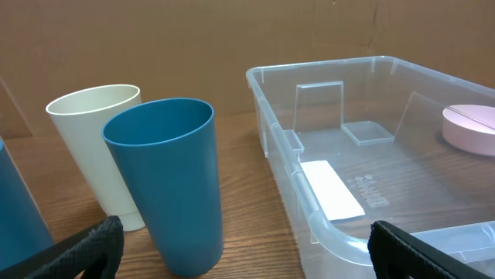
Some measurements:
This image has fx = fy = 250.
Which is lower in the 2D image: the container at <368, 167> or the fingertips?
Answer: The fingertips
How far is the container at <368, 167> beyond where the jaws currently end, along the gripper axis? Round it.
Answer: Roughly 27 centimeters
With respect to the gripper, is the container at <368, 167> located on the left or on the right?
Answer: Right
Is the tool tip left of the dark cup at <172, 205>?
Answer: No
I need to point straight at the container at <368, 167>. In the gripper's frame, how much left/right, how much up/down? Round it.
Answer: Right by 19 centimeters, down by 14 centimeters
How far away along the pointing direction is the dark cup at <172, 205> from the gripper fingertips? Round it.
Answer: Roughly 9 centimeters
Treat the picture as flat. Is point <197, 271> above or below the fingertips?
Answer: Below
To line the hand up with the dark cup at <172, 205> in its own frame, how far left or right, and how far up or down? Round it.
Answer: Left by 6 centimeters, down by 6 centimeters
